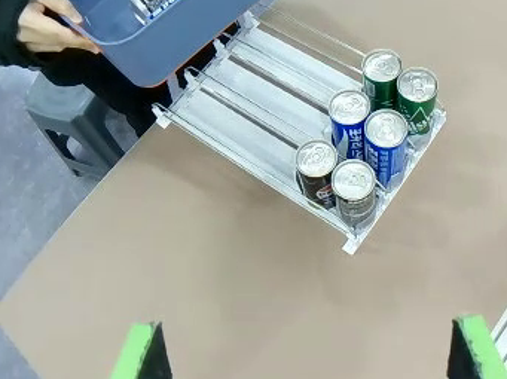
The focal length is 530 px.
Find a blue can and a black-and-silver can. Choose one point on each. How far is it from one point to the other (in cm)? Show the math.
Blue can: pixel (385, 128), depth ≈ 62.6 cm
Black-and-silver can: pixel (353, 180), depth ≈ 62.3 cm
Offset across the image ≈ 7.3 cm
Depth offset = 62.6 - 62.3 = 0.3 cm
Total distance = sqrt(offset across the image^2 + depth offset^2) = sqrt(7.3^2 + 0.3^2) = 7.3 cm
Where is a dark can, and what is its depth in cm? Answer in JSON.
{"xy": [315, 159], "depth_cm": 64.1}
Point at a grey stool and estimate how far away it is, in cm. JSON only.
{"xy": [64, 113], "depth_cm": 145.5}
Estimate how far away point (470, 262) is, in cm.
69.0
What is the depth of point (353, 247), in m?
0.708
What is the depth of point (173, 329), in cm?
69.4
